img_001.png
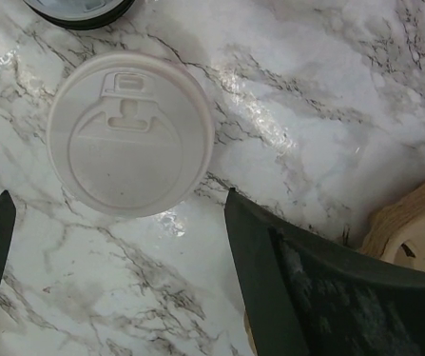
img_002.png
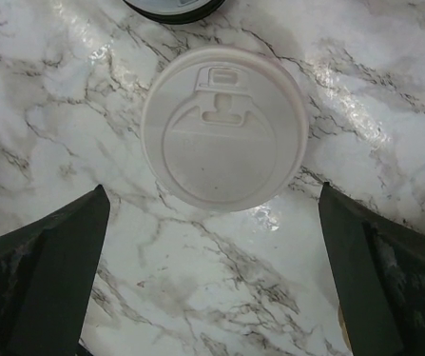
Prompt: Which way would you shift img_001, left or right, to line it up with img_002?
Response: Right.

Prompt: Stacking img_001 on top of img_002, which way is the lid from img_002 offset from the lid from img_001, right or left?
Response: Right.

